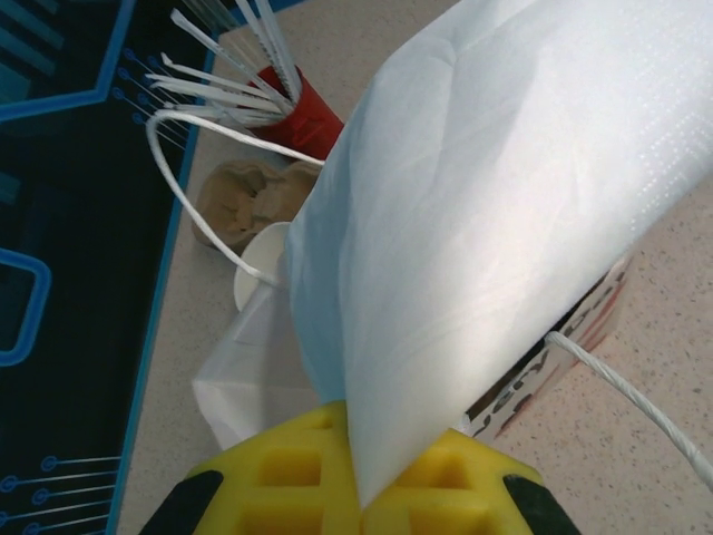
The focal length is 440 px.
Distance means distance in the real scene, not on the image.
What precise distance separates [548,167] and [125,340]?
0.687m

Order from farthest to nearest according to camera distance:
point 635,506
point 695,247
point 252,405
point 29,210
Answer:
point 29,210 → point 695,247 → point 635,506 → point 252,405

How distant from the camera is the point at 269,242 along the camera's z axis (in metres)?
0.367

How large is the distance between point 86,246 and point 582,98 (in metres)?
0.664

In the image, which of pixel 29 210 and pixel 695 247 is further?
pixel 29 210

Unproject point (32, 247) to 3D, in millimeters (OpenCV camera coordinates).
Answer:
(-404, -24, 535)

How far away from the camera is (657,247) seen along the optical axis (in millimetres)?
384

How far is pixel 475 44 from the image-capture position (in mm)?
85

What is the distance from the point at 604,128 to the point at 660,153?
0.034 feet

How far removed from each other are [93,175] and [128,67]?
194 mm

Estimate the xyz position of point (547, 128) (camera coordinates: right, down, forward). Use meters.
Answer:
(0.033, -0.024, 0.073)

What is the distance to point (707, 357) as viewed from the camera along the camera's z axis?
0.346m

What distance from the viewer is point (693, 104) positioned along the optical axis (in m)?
0.075

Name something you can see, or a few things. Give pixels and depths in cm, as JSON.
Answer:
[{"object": "white paper sheet", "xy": [501, 190], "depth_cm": 7.0}]

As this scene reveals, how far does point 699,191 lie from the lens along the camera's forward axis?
1.255ft

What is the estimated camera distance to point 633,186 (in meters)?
0.072

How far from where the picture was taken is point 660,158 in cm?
7.3

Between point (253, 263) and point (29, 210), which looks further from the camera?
point (29, 210)
